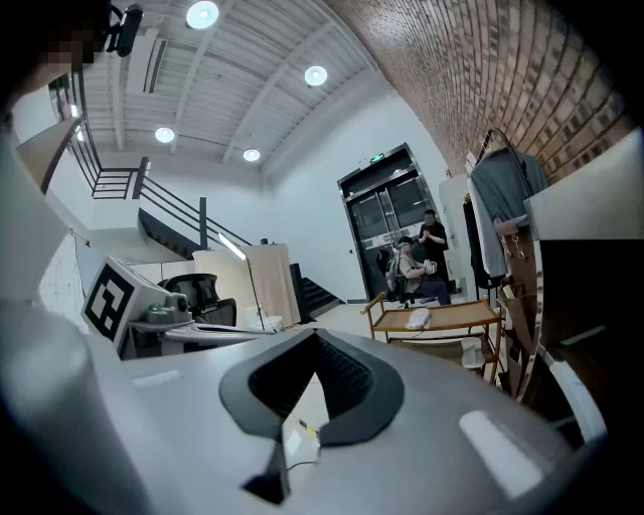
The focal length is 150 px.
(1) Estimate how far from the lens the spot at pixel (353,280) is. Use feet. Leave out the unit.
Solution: 12.5
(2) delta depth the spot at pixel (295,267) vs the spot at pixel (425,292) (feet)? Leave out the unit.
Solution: 4.9
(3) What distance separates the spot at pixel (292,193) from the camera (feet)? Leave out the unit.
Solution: 15.7
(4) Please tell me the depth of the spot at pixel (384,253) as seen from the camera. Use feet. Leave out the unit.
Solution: 7.9
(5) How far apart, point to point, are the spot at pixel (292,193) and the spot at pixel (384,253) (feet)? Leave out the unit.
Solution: 12.1
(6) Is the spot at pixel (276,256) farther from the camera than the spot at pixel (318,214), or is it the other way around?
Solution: spot at pixel (318,214)
